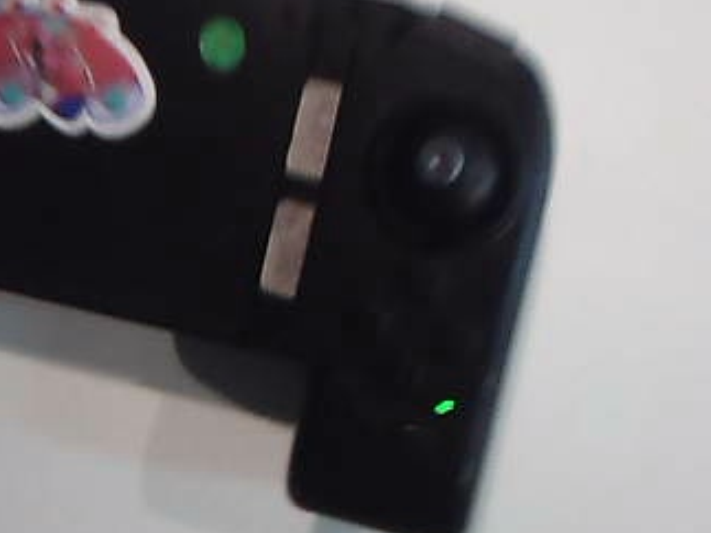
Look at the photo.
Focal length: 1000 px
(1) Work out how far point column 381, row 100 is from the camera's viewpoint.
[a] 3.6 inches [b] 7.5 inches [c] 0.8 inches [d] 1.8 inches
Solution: b
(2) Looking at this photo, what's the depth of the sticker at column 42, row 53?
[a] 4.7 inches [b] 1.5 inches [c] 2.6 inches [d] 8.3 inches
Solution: d
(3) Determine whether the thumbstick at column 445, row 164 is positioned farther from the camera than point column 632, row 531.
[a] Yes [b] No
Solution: b
